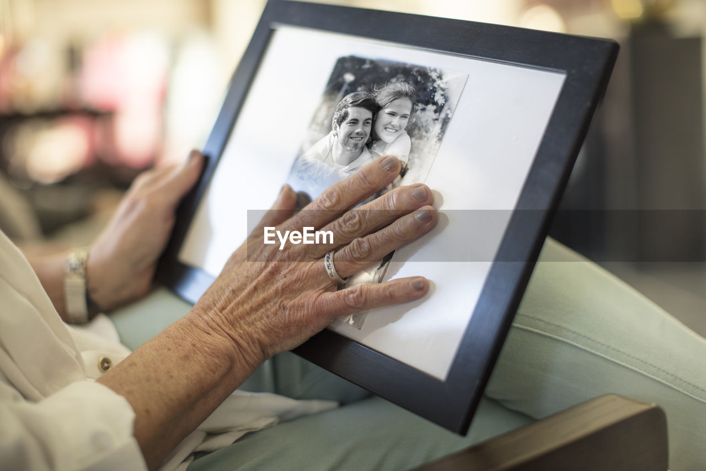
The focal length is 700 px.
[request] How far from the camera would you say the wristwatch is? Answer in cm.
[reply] 51.4 centimetres
